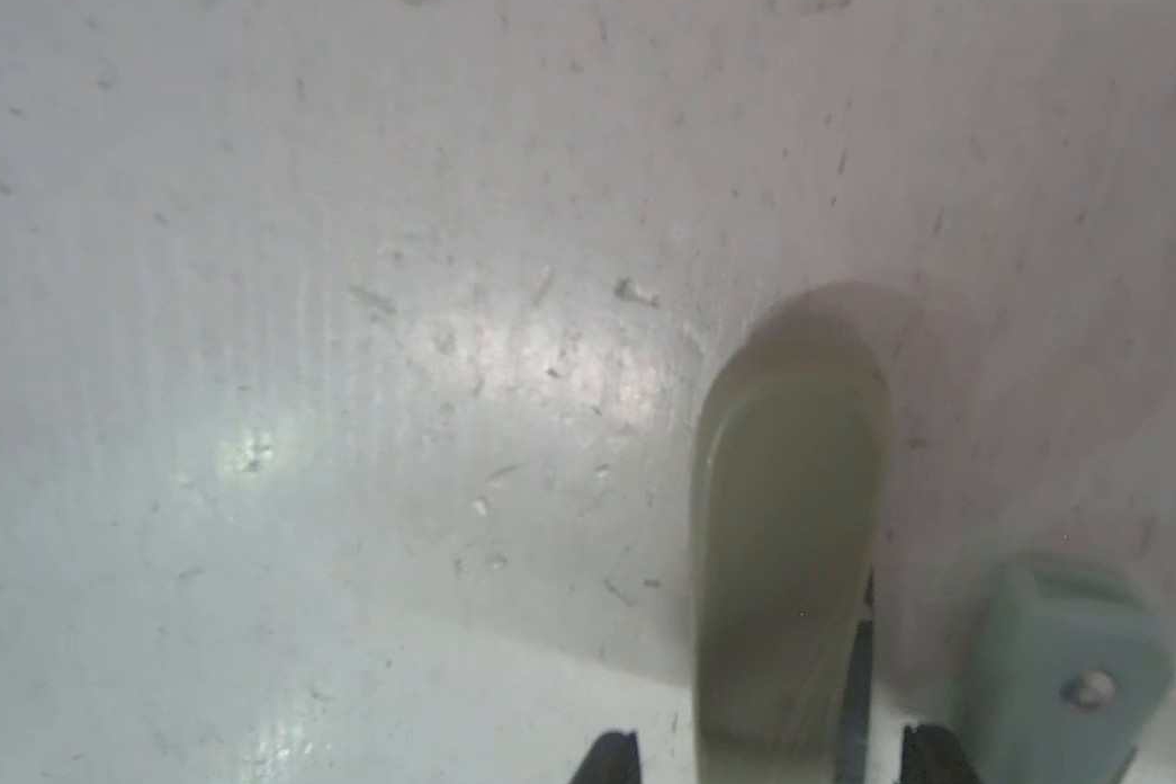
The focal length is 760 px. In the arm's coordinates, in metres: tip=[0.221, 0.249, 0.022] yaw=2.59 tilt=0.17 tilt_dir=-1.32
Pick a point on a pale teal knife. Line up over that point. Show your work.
Pale teal knife: pixel (1068, 677)
Where the gripper would land: (743, 756)
Gap right in the image ≈ 0.037 m
Gap up in the image ≈ 0.014 m
Image right, in the arm's axes = (cos(yaw), sin(yaw)) = (cos(2.59), sin(2.59)) = (-0.852, 0.524)
Image up, in the arm's axes = (-sin(yaw), cos(yaw)) = (-0.524, -0.852)
Move = gap right × image right + gap up × image up = 0.037 × (-0.852, 0.524) + 0.014 × (-0.524, -0.852) = (-0.039, 0.007) m
Target = tip + move = (0.221, 0.249) + (-0.039, 0.007) = (0.182, 0.256) m
Length of the move = √((-0.039)² + 0.007²) = 0.040 m
Lined up before the move (within 0.02 m)? 0.040 ≥ 0.02, so no
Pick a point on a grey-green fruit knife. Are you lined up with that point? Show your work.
Grey-green fruit knife: pixel (786, 562)
Where the gripper would land: (743, 756)
Gap right in the image ≈ 0.005 m
Gap up in the image ≈ 0.029 m
Image right, in the arm's axes = (cos(yaw), sin(yaw)) = (cos(2.59), sin(2.59)) = (-0.852, 0.524)
Image up, in the arm's axes = (-sin(yaw), cos(yaw)) = (-0.524, -0.852)
Move = gap right × image right + gap up × image up = 0.005 × (-0.852, 0.524) + 0.029 × (-0.524, -0.852) = (-0.019, -0.022) m
Target = tip + move = (0.221, 0.249) + (-0.019, -0.022) = (0.202, 0.227) m
Length of the move = √((-0.019)² + (-0.022)²) = 0.029 m
Lined up (within 0.02 m)? 0.029 ≥ 0.02, so no
